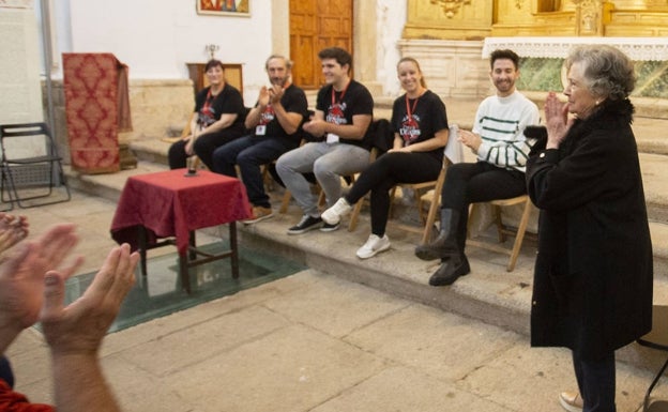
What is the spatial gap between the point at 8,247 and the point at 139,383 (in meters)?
1.27

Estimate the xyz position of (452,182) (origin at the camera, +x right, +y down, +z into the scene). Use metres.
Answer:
(0.65, -0.13, 3.91)

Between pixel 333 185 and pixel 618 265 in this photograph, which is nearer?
pixel 618 265

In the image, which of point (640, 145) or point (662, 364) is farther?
point (640, 145)

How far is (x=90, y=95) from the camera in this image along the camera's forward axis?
7.04 m

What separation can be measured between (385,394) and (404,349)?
46 cm

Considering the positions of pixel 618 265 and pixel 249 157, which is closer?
pixel 618 265

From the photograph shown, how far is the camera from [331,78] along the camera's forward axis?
495 centimetres

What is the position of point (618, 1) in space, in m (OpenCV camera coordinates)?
(3.64, -2.62, 9.18)

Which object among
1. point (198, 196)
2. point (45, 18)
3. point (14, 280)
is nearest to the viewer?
point (14, 280)

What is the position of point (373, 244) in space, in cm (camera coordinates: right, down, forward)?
(24, 23, 437)

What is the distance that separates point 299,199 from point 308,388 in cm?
213

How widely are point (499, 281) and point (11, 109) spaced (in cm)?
516

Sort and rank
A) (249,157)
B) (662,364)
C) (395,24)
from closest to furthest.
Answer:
(662,364), (249,157), (395,24)

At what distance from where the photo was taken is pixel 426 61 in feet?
33.7

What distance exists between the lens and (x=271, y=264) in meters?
4.82

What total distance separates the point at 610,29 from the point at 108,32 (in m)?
6.08

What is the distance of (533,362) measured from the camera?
10.7 feet

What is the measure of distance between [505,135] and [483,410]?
5.49 feet

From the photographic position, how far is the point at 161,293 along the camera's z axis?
169 inches

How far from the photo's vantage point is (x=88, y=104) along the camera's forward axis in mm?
7059

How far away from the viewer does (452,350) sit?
341cm

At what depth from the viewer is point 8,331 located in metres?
1.65
